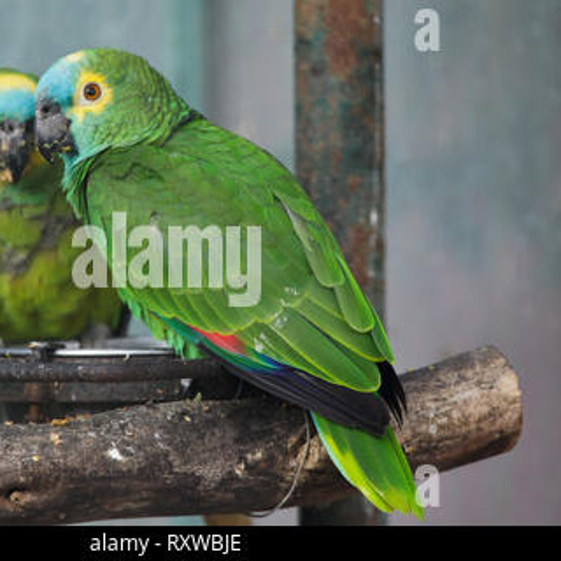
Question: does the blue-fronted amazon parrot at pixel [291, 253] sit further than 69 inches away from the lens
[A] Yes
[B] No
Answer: [B] No

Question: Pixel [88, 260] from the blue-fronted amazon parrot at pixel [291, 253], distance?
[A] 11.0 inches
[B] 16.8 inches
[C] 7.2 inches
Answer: [A] 11.0 inches

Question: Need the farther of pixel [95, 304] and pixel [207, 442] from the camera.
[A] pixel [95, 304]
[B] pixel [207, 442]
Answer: [A] pixel [95, 304]

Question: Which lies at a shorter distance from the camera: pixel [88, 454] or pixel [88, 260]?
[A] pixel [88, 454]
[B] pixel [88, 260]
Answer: [A] pixel [88, 454]

